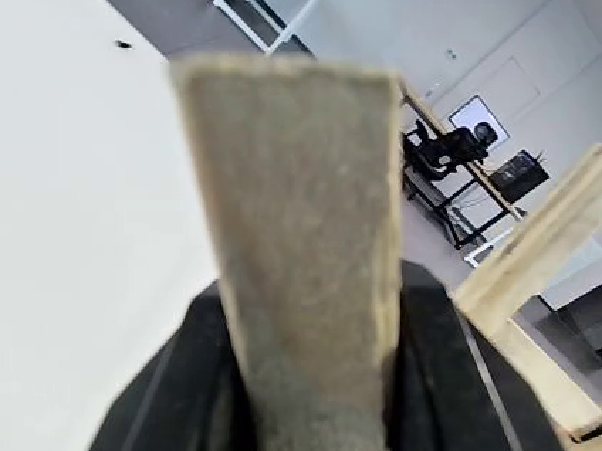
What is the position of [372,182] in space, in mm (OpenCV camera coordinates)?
(9, -6, 57)

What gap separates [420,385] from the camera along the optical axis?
5.5 centimetres

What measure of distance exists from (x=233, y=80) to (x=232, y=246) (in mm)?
21

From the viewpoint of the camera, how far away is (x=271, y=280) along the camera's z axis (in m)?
0.059

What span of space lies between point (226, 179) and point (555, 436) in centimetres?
5.4

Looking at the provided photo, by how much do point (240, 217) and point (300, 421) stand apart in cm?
3.3

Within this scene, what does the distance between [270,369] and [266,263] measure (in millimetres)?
16

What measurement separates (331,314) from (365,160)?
2.1cm

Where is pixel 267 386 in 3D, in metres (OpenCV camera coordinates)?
(-0.005, 0.024, 0.062)

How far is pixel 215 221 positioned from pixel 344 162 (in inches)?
0.74

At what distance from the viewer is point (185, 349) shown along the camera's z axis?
0.195 feet

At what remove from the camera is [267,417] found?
0.064 metres

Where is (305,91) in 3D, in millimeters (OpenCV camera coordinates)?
(1, -17, 55)

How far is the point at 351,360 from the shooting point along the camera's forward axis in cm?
6.2

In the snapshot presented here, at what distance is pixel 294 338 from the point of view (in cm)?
6.0

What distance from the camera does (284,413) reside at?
64mm

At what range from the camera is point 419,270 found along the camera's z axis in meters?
0.075

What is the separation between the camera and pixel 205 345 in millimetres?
60
